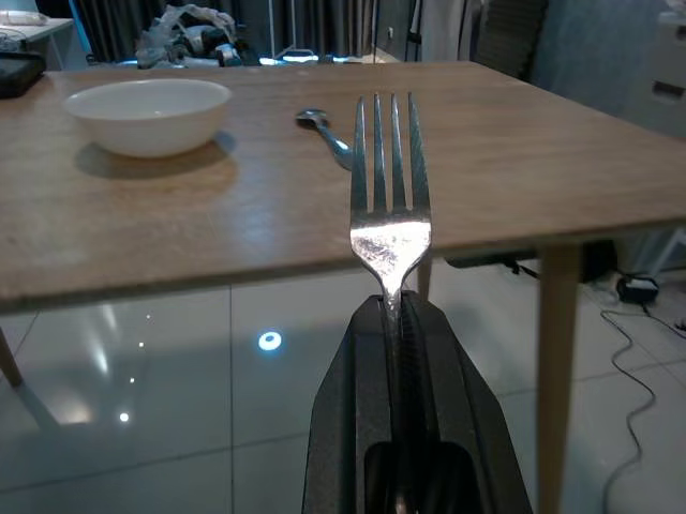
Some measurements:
Which has more distance from the camera: the metal fork @ (391, 238) or pixel (210, 477)? Tell me briefly. Answer: Pixel (210, 477) lies farther out.
Which has more distance from the camera: pixel (164, 166) or pixel (206, 84)? Tell me briefly. Answer: Pixel (206, 84) lies farther out.
Which has more distance from the camera: pixel (534, 180) or pixel (95, 407)? Tell me briefly. Answer: Pixel (95, 407) lies farther out.
how far away is the metal fork @ (391, 238) from pixel (206, 84)
Tell me briefly. Answer: The distance is about 419 millimeters.
Find the depth of pixel (100, 218). Tell me briefly. Answer: Roughly 302 millimeters from the viewpoint.
How far back from the lens is pixel (552, 212)? Tell me briefly. Answer: Depth: 322 millimeters.
Between pixel (210, 477) and pixel (534, 180), how far is it? Tell me briefly. Answer: I get 817 millimeters.
